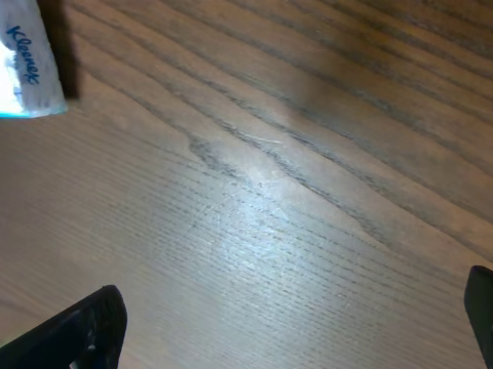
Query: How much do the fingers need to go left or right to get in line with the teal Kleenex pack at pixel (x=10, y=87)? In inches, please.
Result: 4.7 in left
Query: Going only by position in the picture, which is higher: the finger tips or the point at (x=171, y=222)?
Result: the point at (x=171, y=222)
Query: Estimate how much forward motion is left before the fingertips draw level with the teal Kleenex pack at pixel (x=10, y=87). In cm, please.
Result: 7.5 cm
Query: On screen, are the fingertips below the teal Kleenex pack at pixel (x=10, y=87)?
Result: yes
